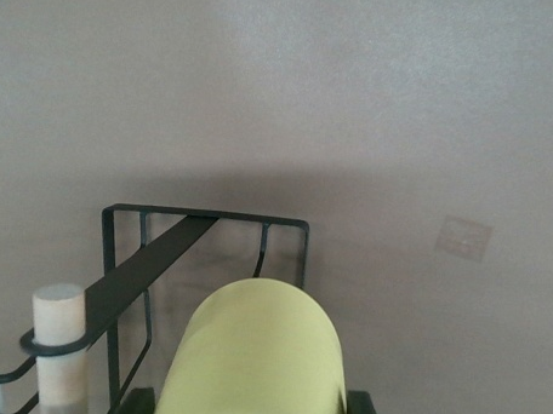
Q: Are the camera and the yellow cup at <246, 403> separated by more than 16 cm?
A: No
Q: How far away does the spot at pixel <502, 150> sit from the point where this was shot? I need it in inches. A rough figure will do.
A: 11 in
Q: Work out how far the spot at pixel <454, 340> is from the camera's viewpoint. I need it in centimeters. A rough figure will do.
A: 29 cm
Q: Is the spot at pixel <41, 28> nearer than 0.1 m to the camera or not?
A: No
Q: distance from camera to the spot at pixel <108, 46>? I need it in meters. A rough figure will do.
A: 0.29 m
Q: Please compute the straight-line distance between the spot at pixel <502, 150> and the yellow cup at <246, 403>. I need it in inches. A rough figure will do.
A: 9 in
